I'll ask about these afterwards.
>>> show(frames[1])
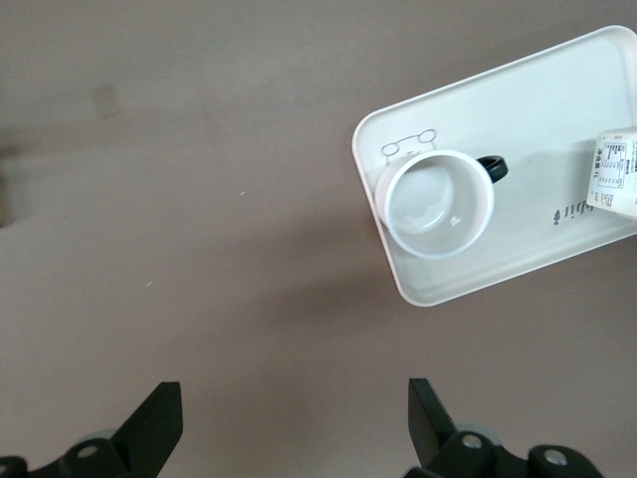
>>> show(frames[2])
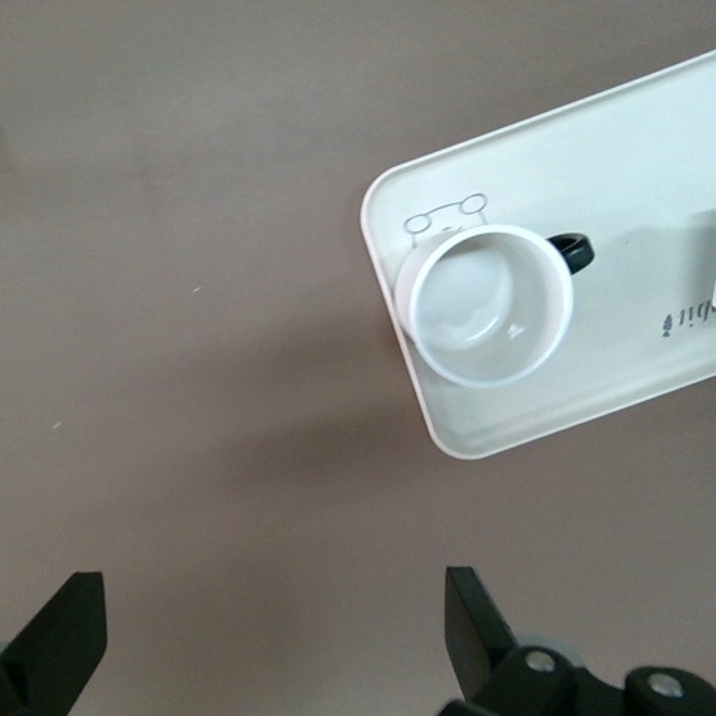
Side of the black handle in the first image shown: right.
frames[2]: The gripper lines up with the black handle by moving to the right.
